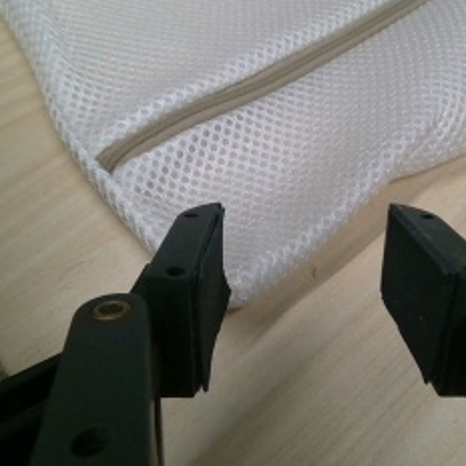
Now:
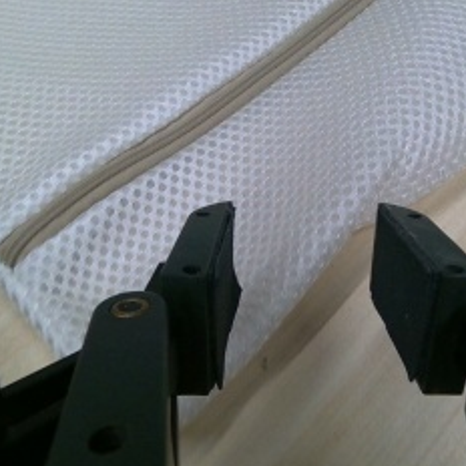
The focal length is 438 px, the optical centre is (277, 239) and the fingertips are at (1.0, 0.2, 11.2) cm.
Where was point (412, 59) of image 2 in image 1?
[453, 48]
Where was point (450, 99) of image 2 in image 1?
out of view
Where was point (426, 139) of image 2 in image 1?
[461, 109]
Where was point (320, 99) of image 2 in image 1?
[373, 73]
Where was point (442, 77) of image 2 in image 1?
out of view
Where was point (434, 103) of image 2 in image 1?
out of view
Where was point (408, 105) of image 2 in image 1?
[448, 81]
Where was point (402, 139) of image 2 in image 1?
[442, 106]
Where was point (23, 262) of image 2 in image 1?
[121, 167]
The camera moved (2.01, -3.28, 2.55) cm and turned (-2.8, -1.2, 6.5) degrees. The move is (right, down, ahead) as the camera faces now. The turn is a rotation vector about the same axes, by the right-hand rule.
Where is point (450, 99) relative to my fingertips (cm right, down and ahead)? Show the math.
Same point in image 1: out of view, so can't triangulate
Depth ≈ 14.3 cm
Right of the camera = (x - centre x) * depth / focal length = (450 - 277) * 14.3 / 438 = 5.6 cm
Down from the camera = (y - centre y) * depth / focal length = (99 - 239) * 14.3 / 438 = -4.6 cm
Offset = (right, down, depth) - fingertips = (5.6, -4.6, 14.3) - (1.0, 0.2, 11.2) = (4.6, -4.8, 3.1) cm
Is that point where the fingertips would close? no
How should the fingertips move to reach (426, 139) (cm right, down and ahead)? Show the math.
Same point in image 1: (461, 109)
Lens distortion: small
With the camera's turn undone = (461, 109) rotated by (2.8, 1.2, -6.5) degrees = (458, 63)
Shift in y = 63 - 139 = -76 px
Pixels from centre = 63 - 239 = -176 px
Depth = (focal length * move down - pixels from centre * move ahead) / shift = (438 * (-3.28) - (-176) * 2.55) / (-76) = (-1436.64 - (-448.8)) / (-76) = -987.84 / (-76) = 13.0 cm
Right of the camera = (x - centre x) * depth / focal length = (426 - 277) * 13.0 / 438 = 4.4 cm
Down from the camera = (y - centre y) * depth / focal length = (139 - 239) * 13.0 / 438 = -3.0 cm
Offset = (right, down, depth) - fingertips = (4.4, -3.0, 13.0) - (1.0, 0.2, 11.2) = (3.4, -3.2, 1.8) cm
Is that point where the fingertips would close? no
